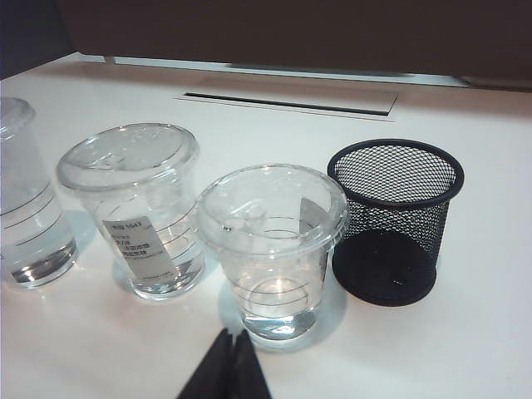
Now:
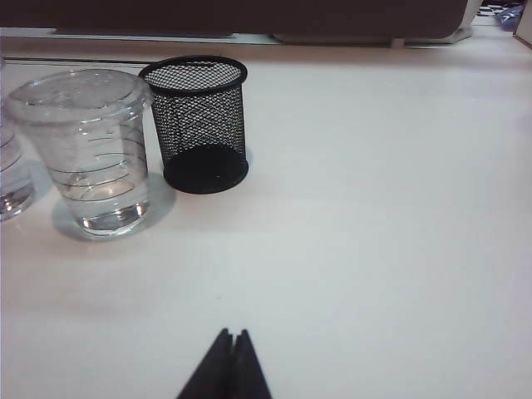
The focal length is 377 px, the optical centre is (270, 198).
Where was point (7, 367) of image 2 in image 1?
out of view
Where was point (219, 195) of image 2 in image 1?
[397, 310]
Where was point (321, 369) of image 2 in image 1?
out of view
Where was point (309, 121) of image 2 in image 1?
[515, 211]
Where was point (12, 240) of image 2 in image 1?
[181, 325]
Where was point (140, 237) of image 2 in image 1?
[305, 356]
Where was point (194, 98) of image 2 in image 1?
[393, 212]
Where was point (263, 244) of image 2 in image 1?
out of view
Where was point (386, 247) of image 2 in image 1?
out of view
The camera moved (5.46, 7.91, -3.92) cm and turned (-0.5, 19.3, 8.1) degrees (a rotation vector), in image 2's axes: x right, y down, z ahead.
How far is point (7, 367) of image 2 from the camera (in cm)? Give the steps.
Match in image 1: out of view, so can't triangulate
Depth by eye ~ 21.7 cm
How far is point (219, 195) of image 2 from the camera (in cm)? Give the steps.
Match in image 1: (397, 310)
Lens distortion: small
With the camera's turn undone = (397, 310) rotated by (0.5, -19.3, -8.1) degrees = (279, 291)
Parallax in y = 291 - 195 = 96 px
Pixels from centre = 291 - 198 = 93 px
Depth = (focal length * move down - pixels from centre * move ahead) / parallax = (377 * 7.91 - 93 * (-3.92)) / 96 = (2982.07 - (-364.56)) / 96 = 3346.63 / 96 = 34.9 cm
